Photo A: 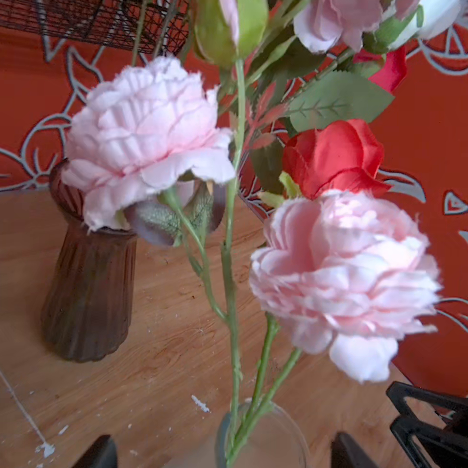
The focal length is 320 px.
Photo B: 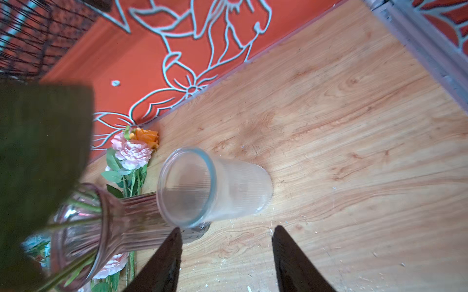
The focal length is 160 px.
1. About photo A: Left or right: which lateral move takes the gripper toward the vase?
Left
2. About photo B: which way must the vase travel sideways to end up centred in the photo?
Right
